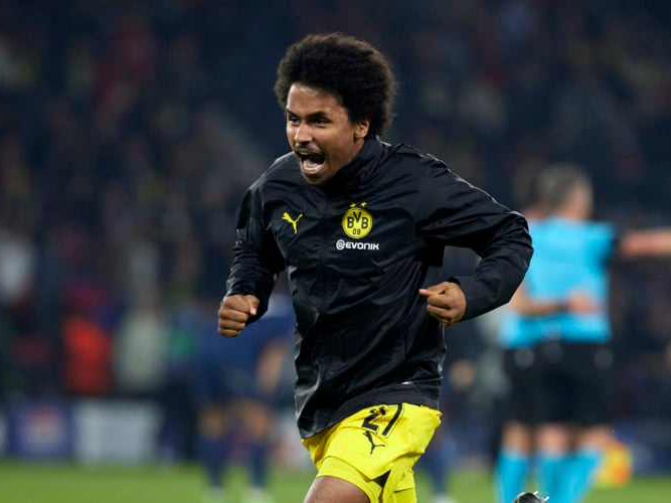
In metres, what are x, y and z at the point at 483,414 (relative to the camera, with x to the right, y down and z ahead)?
(1.64, 1.81, 31.37)

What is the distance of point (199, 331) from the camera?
1038 inches

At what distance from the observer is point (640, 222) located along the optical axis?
121 feet

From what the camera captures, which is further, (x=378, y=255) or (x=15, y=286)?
(x=15, y=286)

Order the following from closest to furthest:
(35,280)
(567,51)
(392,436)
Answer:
1. (392,436)
2. (35,280)
3. (567,51)

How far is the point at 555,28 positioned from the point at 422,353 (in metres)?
31.4

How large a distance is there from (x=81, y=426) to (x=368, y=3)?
10936 mm

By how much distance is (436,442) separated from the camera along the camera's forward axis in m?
22.5

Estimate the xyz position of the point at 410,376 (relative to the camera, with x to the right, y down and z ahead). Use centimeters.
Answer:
(27, 44, 1001)

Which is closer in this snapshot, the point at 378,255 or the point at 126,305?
the point at 378,255

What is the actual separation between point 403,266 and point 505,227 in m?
0.39

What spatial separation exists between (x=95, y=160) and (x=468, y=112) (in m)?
6.64

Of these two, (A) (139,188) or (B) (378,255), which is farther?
(A) (139,188)

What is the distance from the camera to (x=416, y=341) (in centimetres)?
1003

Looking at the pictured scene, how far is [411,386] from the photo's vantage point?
32.7ft

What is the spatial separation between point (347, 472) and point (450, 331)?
15003 millimetres

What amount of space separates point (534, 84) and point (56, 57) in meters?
6.89

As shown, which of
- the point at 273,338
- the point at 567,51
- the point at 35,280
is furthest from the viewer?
the point at 567,51

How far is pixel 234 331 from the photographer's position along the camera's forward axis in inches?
395

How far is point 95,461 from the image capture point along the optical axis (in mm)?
31395

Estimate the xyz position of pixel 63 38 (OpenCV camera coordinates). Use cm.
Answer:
(-363, -285, 3786)

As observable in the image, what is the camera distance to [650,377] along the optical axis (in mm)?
32172

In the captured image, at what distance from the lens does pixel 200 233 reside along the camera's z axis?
113 feet
